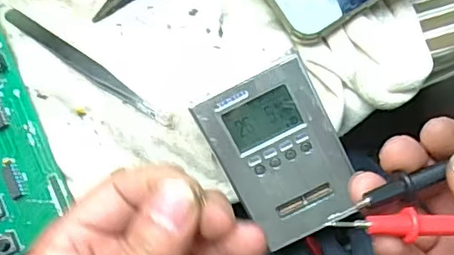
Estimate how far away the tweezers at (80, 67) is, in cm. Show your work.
Edges: (5, 11), (170, 124)
Actual size across the line of sight ≈ 12.3 cm
Size in the image = √((170 - 5)² + (124 - 11)²) = 200 px
Focal length ≈ 540 px
Distance from the camera = focal length · actual size / size in the image = 540 · 12.3 / 200 = 33.2 cm
